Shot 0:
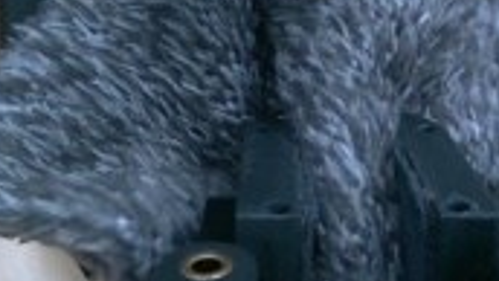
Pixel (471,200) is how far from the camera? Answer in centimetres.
7.6
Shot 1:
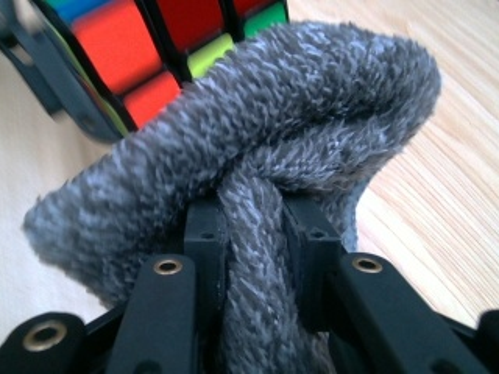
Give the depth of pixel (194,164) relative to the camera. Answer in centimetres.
8.2
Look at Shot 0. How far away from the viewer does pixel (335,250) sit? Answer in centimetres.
8.6
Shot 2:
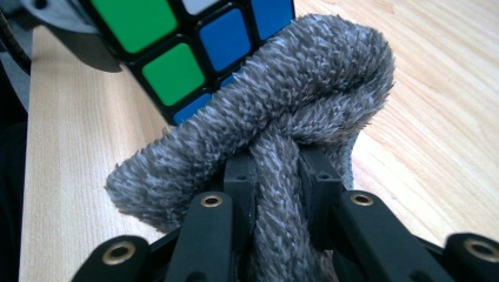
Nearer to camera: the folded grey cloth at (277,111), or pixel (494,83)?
folded grey cloth at (277,111)
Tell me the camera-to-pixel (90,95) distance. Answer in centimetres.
22.4
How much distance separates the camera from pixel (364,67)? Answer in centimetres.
8.7
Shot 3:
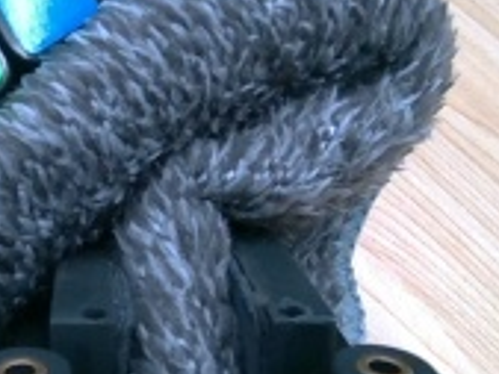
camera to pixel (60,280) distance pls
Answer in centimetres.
7.8
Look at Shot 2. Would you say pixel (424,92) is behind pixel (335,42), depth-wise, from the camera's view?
yes
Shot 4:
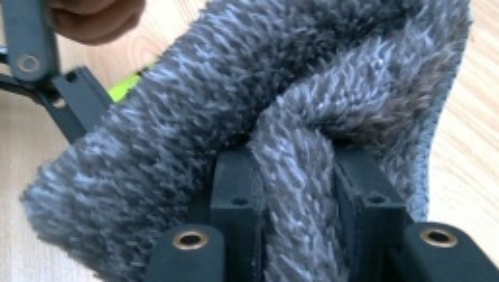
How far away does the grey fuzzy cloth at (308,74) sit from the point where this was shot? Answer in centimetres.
8.7
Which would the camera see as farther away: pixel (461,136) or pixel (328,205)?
pixel (461,136)
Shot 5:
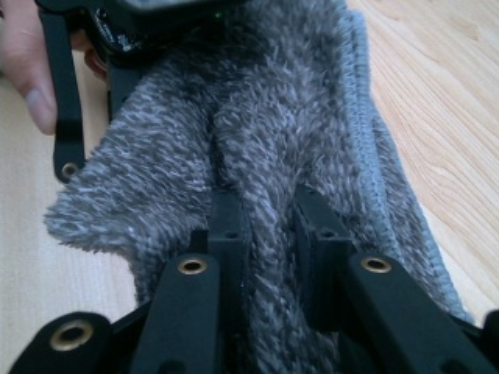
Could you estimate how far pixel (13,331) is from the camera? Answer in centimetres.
15.4
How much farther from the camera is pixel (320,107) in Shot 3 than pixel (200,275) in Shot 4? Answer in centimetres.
3.6
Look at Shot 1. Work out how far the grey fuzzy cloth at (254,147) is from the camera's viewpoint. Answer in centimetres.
8.8
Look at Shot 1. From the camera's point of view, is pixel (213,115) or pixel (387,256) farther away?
pixel (387,256)
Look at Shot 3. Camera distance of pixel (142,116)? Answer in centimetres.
8.3
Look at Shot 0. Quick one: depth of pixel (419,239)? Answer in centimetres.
7.9
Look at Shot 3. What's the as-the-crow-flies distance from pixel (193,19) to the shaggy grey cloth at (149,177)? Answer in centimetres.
2.2
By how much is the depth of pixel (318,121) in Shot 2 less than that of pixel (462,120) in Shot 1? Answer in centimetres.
20.8
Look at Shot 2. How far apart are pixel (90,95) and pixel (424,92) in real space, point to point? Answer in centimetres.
31.1
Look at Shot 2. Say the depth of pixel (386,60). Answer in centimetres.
8.9
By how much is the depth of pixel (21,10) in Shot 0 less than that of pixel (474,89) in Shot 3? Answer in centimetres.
23.3
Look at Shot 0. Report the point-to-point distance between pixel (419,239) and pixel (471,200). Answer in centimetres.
0.8
